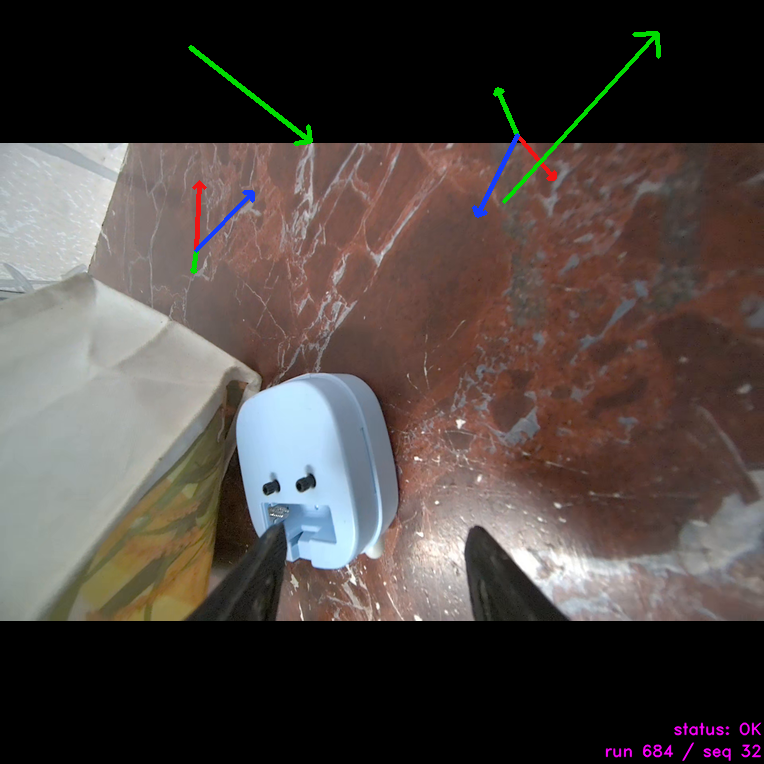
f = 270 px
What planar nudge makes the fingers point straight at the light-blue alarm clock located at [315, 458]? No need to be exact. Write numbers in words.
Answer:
three centimetres left; zero centimetres up
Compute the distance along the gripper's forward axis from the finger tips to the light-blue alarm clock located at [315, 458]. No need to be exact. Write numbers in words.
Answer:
four centimetres
